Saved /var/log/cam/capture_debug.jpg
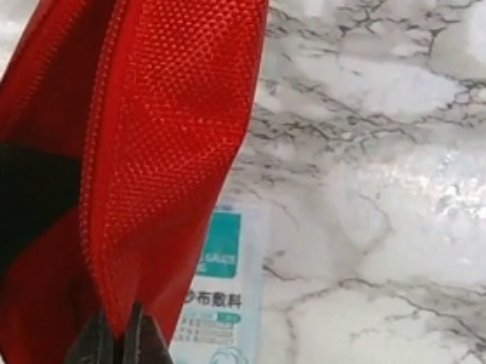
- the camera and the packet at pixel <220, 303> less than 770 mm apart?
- yes
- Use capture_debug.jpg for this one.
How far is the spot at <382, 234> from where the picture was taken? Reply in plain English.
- It's about 337 mm away.
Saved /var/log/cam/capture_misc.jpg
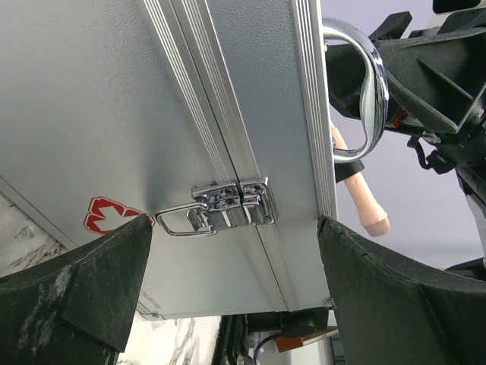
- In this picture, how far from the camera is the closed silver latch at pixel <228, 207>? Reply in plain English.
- Roughly 138 mm.
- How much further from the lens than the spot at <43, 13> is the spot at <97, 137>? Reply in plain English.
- Estimated 31 mm.
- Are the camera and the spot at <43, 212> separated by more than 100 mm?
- yes
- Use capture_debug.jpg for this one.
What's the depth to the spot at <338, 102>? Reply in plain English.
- Close to 340 mm.
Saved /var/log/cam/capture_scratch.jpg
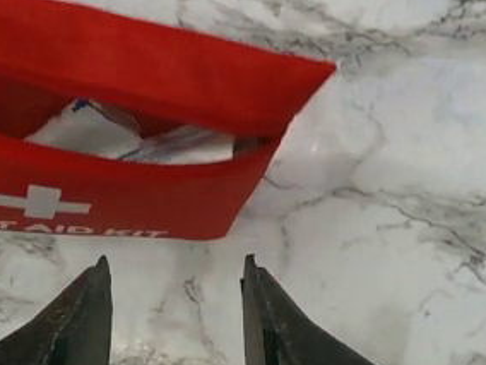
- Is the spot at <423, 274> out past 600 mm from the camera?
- no
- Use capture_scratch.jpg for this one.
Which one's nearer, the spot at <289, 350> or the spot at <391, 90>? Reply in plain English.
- That's the spot at <289, 350>.
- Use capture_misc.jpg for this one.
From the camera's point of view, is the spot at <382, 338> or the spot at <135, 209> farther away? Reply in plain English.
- The spot at <135, 209> is deeper.
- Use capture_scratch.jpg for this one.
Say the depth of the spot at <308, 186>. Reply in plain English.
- 335 mm or so.
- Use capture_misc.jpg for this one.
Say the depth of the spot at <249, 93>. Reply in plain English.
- 108 mm from the camera.
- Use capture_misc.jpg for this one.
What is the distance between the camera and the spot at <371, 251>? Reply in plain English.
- Depth: 95 mm.
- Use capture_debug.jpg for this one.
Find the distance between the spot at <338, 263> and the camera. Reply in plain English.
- About 337 mm.
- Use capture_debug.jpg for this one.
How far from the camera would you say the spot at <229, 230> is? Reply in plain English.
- 334 mm from the camera.
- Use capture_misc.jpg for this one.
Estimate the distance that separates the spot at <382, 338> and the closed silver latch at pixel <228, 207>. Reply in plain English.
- It's about 81 mm.
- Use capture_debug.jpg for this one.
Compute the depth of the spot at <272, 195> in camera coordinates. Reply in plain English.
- The camera is 339 mm from the spot at <272, 195>.
